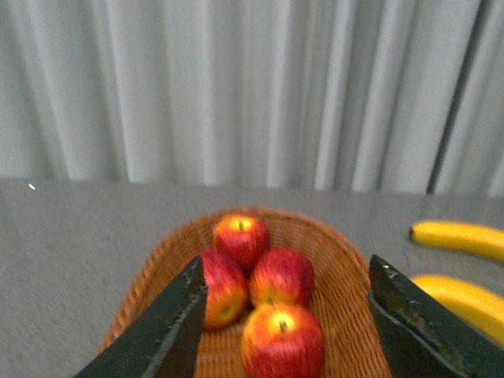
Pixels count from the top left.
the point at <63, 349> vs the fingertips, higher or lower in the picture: lower
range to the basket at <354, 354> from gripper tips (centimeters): 23.5
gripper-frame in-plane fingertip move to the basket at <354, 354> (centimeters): right by 8.3, down by 20.0
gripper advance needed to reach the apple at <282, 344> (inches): 2.6
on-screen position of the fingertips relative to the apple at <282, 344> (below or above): above
